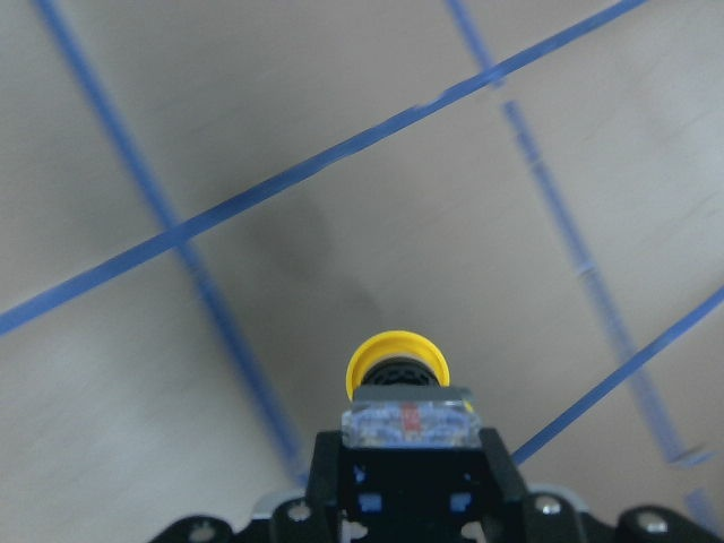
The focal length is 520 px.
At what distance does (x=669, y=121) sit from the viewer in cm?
42.6

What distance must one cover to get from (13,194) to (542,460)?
37.3cm

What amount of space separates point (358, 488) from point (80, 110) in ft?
0.905

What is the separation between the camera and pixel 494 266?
371mm

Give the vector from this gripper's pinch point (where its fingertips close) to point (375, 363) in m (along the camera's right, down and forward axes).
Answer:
(-0.009, -0.025, 0.028)

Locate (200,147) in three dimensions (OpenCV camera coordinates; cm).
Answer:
(-9.9, -7.6, 31.7)

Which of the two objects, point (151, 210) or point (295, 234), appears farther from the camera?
point (295, 234)

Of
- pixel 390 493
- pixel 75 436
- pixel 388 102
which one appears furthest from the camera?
pixel 388 102

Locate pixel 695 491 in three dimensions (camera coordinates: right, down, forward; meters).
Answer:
(0.259, 0.171, 0.409)

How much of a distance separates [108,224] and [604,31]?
0.390 meters

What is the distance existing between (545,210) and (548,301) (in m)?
0.067

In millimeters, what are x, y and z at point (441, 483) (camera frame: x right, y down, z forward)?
(19, 52, 129)

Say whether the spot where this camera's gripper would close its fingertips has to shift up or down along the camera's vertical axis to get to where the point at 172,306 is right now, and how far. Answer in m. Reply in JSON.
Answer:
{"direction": "up", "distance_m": 0.039}

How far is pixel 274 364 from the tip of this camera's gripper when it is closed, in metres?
0.175

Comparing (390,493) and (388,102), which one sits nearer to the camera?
(390,493)

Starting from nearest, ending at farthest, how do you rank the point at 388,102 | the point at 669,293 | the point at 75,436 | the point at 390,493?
1. the point at 390,493
2. the point at 75,436
3. the point at 388,102
4. the point at 669,293

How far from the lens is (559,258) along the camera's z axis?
38.7 cm

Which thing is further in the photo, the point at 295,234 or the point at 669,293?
the point at 669,293

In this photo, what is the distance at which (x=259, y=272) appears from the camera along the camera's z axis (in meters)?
0.323

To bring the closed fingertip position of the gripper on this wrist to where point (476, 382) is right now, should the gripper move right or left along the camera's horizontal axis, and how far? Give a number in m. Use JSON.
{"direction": "right", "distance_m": 0.064}

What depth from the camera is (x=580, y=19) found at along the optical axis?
0.406m

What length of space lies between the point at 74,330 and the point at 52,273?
1.34 inches

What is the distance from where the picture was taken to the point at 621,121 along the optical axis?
1.350 feet

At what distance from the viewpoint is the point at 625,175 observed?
40.9 centimetres

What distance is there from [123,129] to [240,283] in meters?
0.112

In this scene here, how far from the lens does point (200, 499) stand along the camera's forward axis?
0.304m

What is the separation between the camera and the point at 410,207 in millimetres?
355
